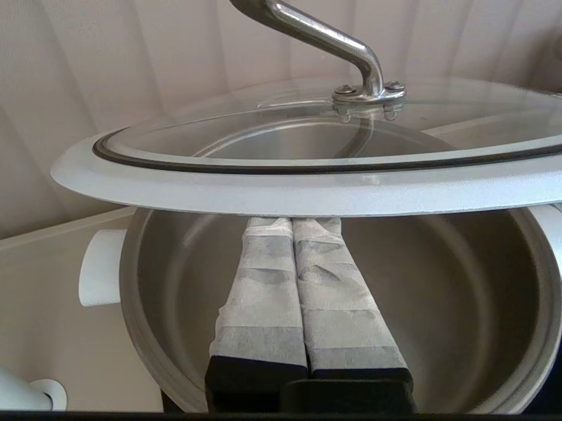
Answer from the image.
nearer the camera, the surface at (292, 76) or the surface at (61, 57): The surface at (61, 57)
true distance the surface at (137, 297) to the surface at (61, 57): 24.4 cm
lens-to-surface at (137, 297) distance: 28.0 cm
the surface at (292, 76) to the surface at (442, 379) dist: 34.1 cm
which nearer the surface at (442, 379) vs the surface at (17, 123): The surface at (442, 379)
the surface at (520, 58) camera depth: 53.9 cm
